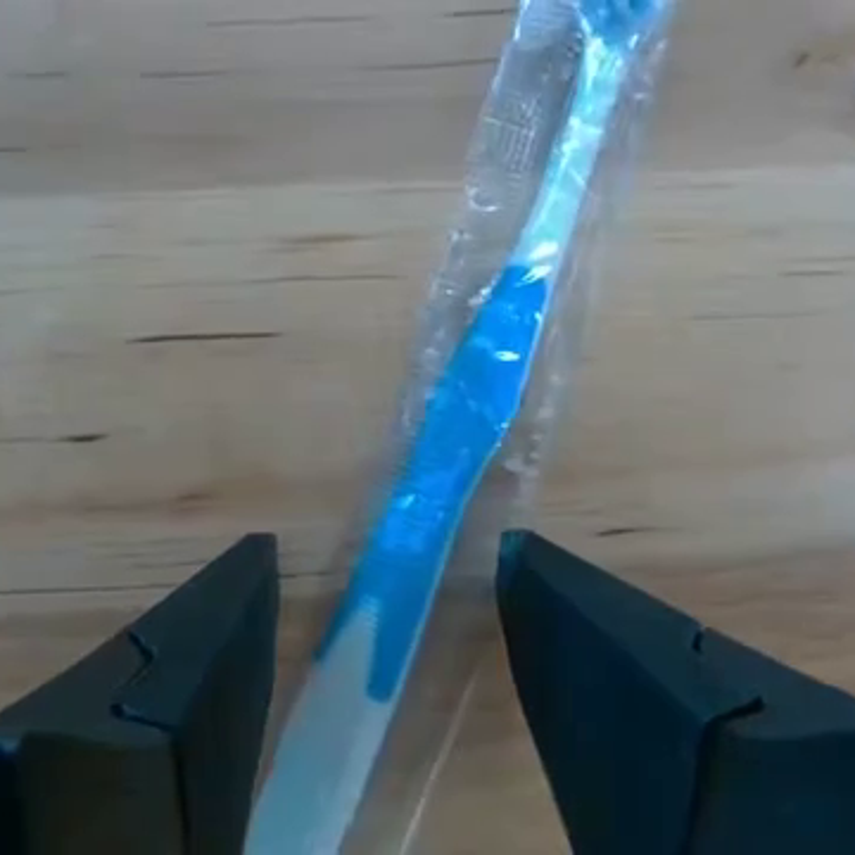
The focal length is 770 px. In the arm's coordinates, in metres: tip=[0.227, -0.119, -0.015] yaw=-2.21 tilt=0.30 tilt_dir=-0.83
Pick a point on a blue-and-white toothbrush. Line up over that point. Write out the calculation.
Blue-and-white toothbrush: pixel (345, 704)
Going straight down, the gripper lands at: (399, 554)
Error right in the picture: about -0.007 m
Error up in the picture: about -0.022 m
Picture right, in the arm's axes = (cos(yaw), sin(yaw)) = (cos(-2.21), sin(-2.21)) = (-0.597, -0.803)
Picture up, in the arm's axes = (-sin(yaw), cos(yaw)) = (0.803, -0.597)
Move = error right * picture right + error up * picture up = -0.007 * (-0.597, -0.803) + (-0.022) * (0.803, -0.597) = (-0.013, 0.019) m
Target = tip + move = (0.227, -0.119) + (-0.013, 0.019) = (0.214, -0.100) m
Distance to move = sqrt((-0.013)^2 + 0.019^2) = 0.023 m
Lined up before moving (within 0.02 m)? 0.023 >= 0.02, so no
